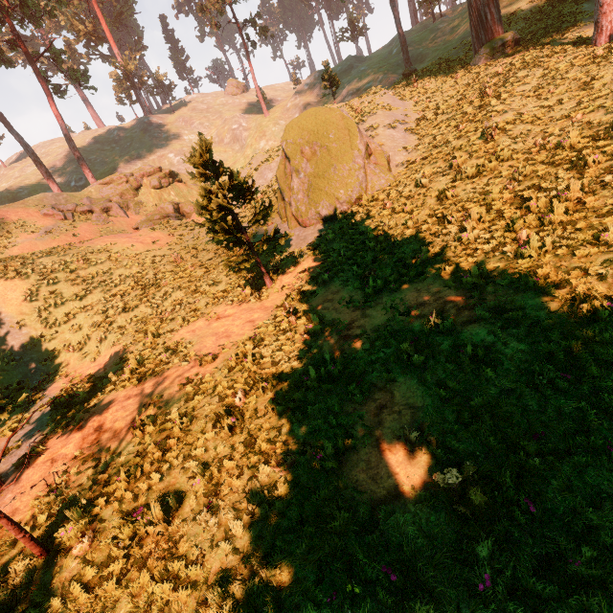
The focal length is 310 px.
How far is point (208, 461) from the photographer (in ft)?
20.4

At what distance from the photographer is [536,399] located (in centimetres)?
463

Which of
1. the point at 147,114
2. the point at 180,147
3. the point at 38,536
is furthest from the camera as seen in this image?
the point at 147,114

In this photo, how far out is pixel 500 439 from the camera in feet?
14.6

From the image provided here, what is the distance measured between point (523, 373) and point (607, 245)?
3466 millimetres

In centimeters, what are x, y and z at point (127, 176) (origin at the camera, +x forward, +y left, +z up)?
(3341, 1947, 1415)

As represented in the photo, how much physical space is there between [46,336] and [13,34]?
38.8m

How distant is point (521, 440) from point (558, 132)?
11.6m

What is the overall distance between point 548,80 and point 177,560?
22.0m

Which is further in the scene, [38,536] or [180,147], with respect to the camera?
[180,147]

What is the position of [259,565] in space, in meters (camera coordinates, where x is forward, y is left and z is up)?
(4.25, 0.66, -3.59)

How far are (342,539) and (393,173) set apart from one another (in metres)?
15.0

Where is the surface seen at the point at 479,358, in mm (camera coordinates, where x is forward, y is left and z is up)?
(5480, -3091, -933)

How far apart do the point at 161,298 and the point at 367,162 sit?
12243 millimetres

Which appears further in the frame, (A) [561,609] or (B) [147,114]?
(B) [147,114]

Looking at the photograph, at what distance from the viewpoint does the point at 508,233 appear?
8094mm

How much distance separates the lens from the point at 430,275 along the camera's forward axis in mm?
8578

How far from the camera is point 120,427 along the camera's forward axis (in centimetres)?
820

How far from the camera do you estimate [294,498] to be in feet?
16.0

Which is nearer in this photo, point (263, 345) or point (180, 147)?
point (263, 345)

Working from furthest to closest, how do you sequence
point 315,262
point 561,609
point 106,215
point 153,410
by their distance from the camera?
point 106,215 → point 315,262 → point 153,410 → point 561,609

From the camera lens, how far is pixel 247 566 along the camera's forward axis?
4.34m

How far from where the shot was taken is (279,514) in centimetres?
477
